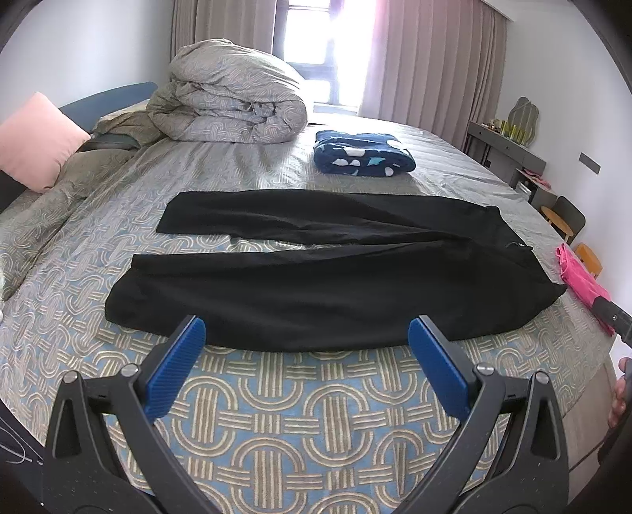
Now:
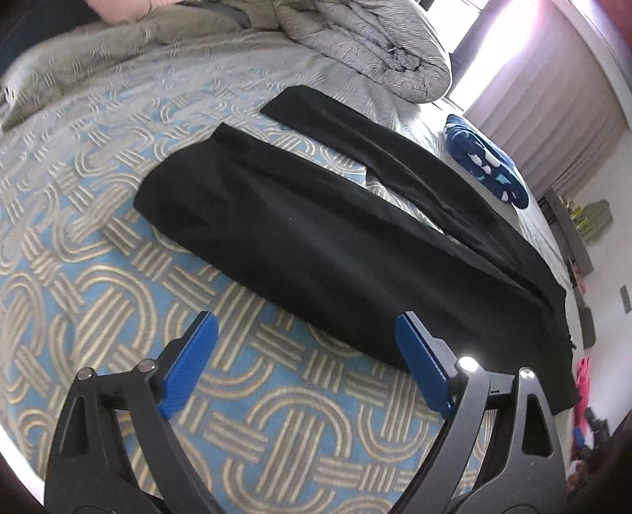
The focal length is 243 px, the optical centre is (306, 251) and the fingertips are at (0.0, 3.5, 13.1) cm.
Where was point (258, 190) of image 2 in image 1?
[160, 287]
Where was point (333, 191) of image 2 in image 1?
[210, 266]
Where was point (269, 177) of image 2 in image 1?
[167, 276]
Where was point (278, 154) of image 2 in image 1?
[169, 259]
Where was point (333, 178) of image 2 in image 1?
[206, 257]
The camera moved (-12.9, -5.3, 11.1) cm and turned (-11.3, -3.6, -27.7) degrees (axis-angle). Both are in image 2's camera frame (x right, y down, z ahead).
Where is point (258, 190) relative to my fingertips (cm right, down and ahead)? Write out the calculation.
Match in image 1: (160, 287)
Lens distortion: too large to triangulate
Depth by eye: about 17.6 cm
Right of the camera: about -3.6 cm
Down from the camera: about -4.6 cm
From the fingertips = (right, down, depth) - fingertips = (-3.6, -4.6, 17.6) - (0.0, 3.5, 13.1) = (-3.6, -8.1, 4.5) cm
Between the fingers? no
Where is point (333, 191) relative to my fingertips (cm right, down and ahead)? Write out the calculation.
Match in image 1: (210, 266)
Lens distortion: too large to triangulate
Depth by eye: about 20.8 cm
Right of the camera: about 2.4 cm
Down from the camera: about -5.3 cm
From the fingertips = (right, down, depth) - fingertips = (2.4, -5.3, 20.8) - (0.0, 3.5, 13.1) = (2.4, -8.8, 7.7) cm
Between the fingers? no
